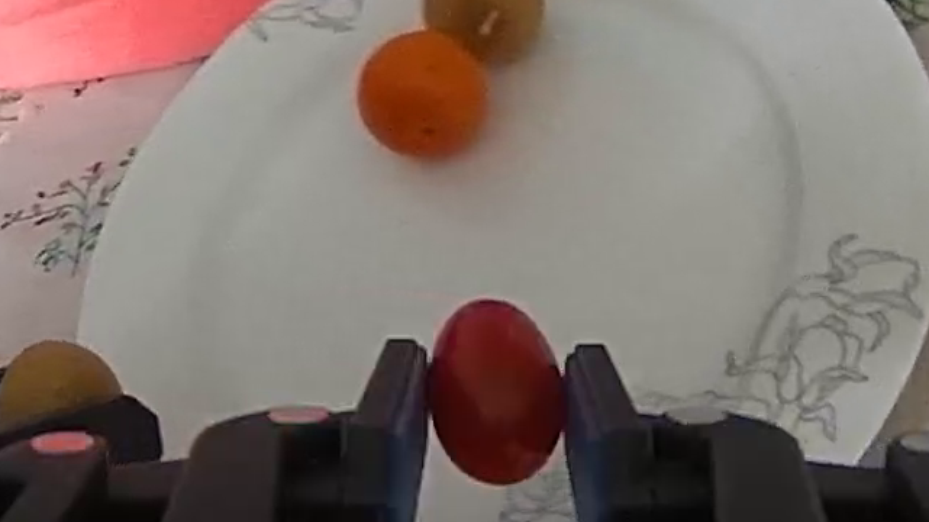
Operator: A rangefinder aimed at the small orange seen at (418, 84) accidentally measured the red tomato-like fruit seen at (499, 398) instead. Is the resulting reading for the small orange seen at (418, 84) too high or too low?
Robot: too low
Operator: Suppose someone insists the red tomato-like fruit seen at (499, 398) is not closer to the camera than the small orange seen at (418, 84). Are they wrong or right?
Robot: wrong
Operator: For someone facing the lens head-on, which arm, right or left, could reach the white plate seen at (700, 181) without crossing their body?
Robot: left
